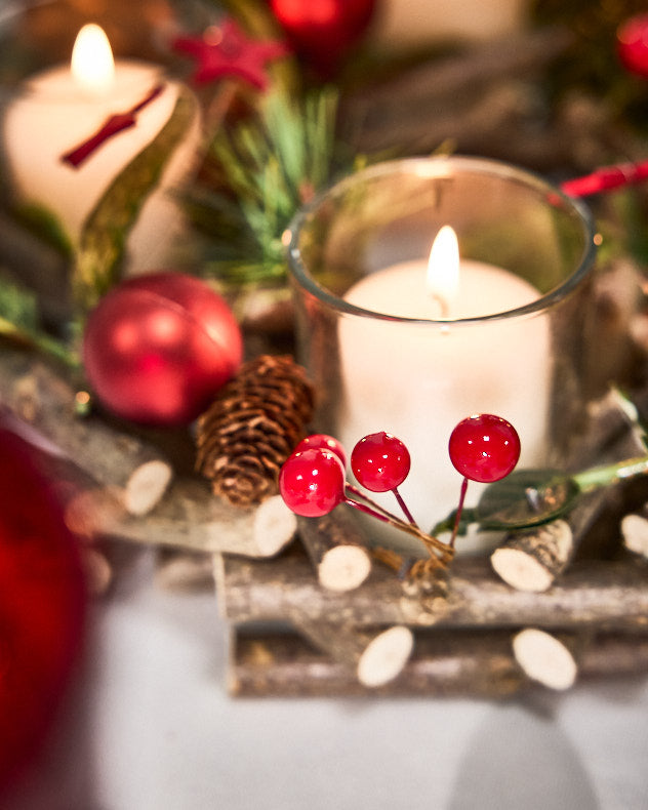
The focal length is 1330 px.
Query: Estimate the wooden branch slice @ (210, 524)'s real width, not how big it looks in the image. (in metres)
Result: Side to side, the width of the wooden branch slice @ (210, 524) is about 0.017 metres.
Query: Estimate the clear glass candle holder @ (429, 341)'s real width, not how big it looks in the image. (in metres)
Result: Side to side, the width of the clear glass candle holder @ (429, 341) is about 0.075 metres.
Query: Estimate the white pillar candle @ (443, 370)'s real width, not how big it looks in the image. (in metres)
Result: Side to side, the width of the white pillar candle @ (443, 370) is about 0.051 metres.
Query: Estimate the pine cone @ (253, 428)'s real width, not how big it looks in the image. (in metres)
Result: Side to side, the width of the pine cone @ (253, 428) is about 0.023 metres.
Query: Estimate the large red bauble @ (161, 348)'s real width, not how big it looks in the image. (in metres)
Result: Side to side, the width of the large red bauble @ (161, 348) is about 0.041 metres.
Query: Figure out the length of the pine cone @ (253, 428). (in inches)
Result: The maximum extent of the pine cone @ (253, 428) is roughly 1.5 inches.
